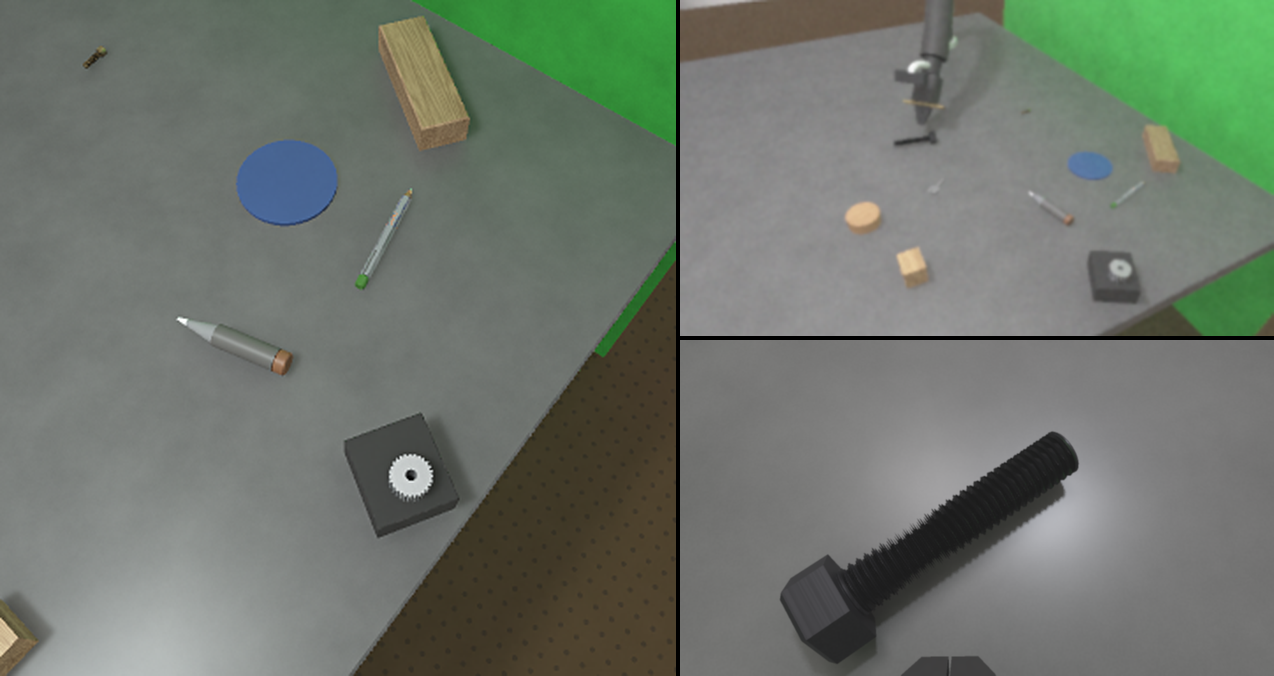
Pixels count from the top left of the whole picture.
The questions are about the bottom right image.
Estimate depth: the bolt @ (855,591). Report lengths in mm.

around 110 millimetres

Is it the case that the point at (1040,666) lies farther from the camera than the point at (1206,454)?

no

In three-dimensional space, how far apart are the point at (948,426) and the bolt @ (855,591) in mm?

around 69 millimetres

